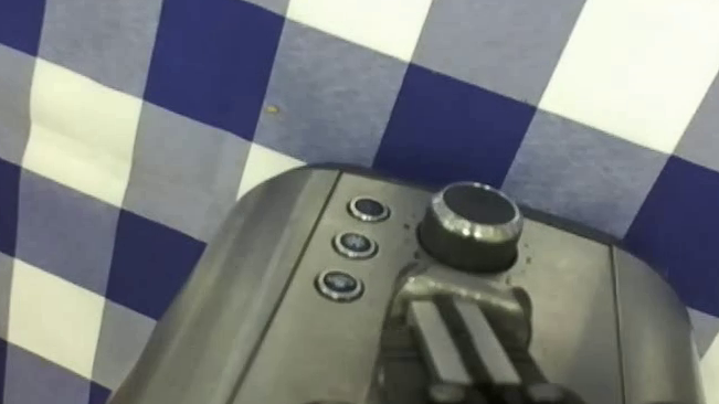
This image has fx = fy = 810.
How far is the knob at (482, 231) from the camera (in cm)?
20.7
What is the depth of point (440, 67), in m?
0.24
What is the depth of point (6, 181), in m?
0.31
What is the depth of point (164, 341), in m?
0.20
